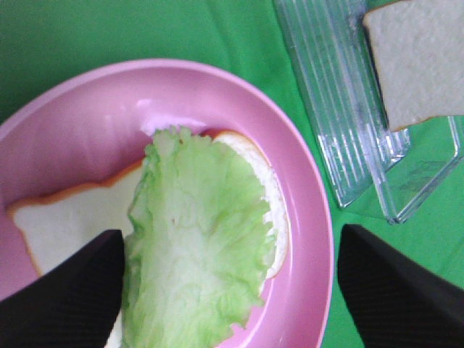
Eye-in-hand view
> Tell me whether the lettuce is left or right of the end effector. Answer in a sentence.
It's left for the lettuce.
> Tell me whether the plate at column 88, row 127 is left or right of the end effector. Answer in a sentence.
It's left for the plate.
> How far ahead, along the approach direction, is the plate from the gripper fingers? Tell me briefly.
About 59 millimeters.
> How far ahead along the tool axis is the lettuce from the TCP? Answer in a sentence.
That'd be 46 millimeters.
